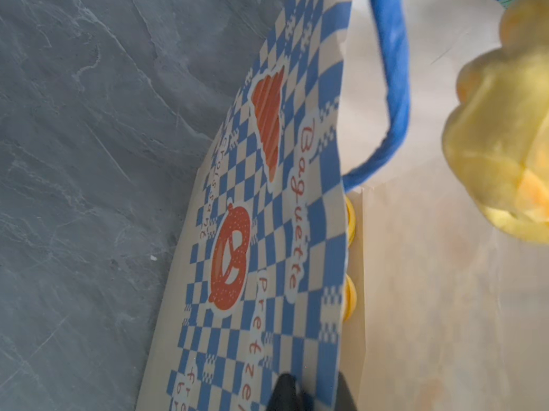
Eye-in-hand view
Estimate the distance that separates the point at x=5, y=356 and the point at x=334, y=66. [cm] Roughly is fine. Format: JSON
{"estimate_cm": 31}
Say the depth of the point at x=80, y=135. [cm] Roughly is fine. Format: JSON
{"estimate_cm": 34}
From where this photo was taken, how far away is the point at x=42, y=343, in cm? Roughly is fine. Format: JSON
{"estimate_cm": 29}
